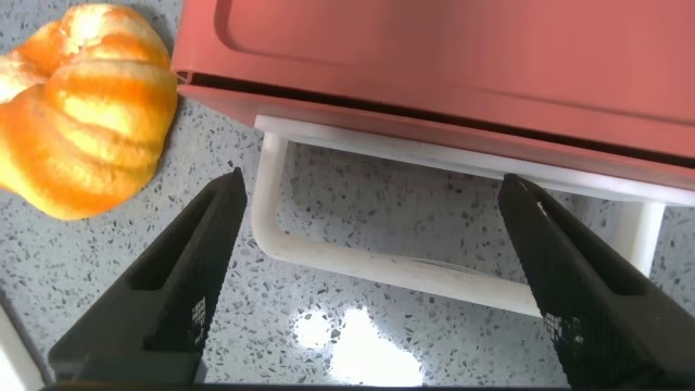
Prompt: How far away from the viewer does the spot at pixel (460, 294) sit? Tell me briefly.
Response: The camera is 0.134 metres from the spot at pixel (460, 294).

Prompt: how far is the spot at pixel (460, 294) from the drawer seen at (456, 65) in real life
Tell me briefly.
Response: About 0.083 metres apart.

Prompt: Please verify whether the lens is less than 0.051 metres from the drawer seen at (456, 65).
Response: no

Prompt: How far is the spot at pixel (572, 70) from where the picture was taken? Tell me briefly.
Response: It's roughly 0.097 metres from the lens.

Prompt: How much further from the lens than the spot at pixel (619, 91) is the spot at pixel (184, 141)? Tell me briefly.
Response: Depth difference is 0.095 metres.

Prompt: Now determine: the spot at pixel (113, 247) or the spot at pixel (530, 254), which is farther from the camera? Tell me briefly.
Response: The spot at pixel (113, 247), by depth.

Prompt: Find the distance between the spot at pixel (498, 109) and the camera. Tell me briefly.
Response: About 0.096 metres.

